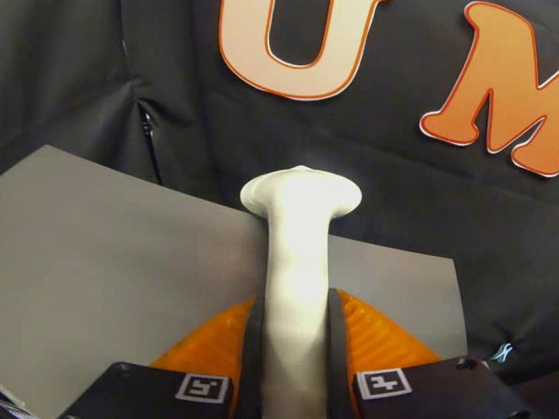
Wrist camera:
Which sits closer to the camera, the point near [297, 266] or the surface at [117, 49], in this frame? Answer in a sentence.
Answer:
Out of the point near [297, 266] and the surface at [117, 49], closest to the camera is the point near [297, 266].
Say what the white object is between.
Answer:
The gripper's two fingers.
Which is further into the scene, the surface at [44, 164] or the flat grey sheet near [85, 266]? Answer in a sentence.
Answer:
In terms of distance to the camera, between the surface at [44, 164] and the flat grey sheet near [85, 266] the larger belongs to the surface at [44, 164].
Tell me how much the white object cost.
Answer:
I can't tell what it cost from the photo.
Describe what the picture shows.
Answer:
A gripper with orange fingers and black-and-white markers is around a smooth white object with a wide, rounded end, with a flat grey surface and black fabric bearing large orange letters behind it.
